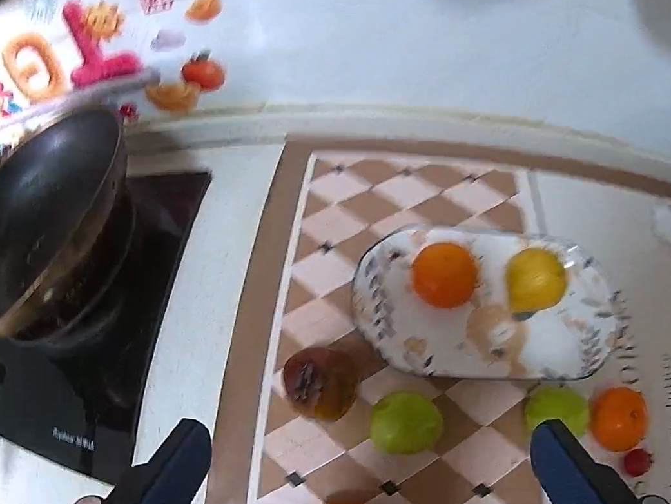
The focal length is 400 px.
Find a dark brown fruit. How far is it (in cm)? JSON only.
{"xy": [320, 392], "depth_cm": 30.4}
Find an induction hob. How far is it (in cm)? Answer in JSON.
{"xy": [64, 411], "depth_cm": 34.1}
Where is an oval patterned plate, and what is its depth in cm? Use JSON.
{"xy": [579, 346], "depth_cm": 36.4}
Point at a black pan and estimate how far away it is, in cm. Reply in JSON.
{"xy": [38, 230], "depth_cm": 38.0}
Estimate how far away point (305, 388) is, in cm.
30.6
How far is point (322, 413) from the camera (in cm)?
31.0
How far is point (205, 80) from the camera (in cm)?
42.5
